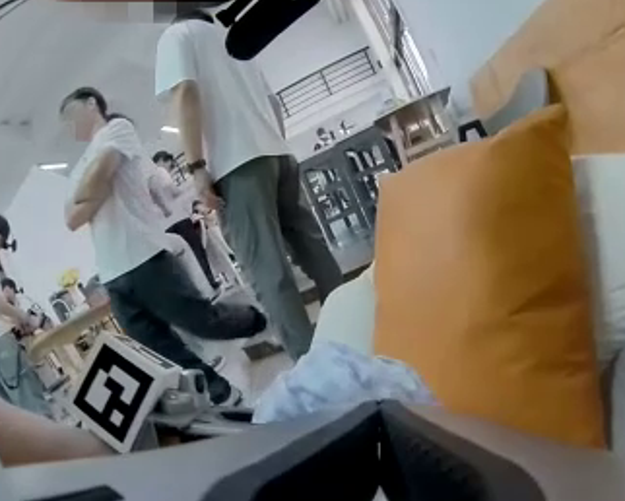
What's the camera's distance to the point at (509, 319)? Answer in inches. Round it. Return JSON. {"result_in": 11}
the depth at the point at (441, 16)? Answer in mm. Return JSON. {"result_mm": 1591}
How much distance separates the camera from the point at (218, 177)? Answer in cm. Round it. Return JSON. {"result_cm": 109}
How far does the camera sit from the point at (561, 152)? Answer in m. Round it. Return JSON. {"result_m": 0.31}
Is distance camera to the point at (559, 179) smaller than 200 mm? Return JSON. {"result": false}
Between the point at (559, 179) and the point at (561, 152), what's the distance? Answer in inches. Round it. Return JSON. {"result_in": 2}
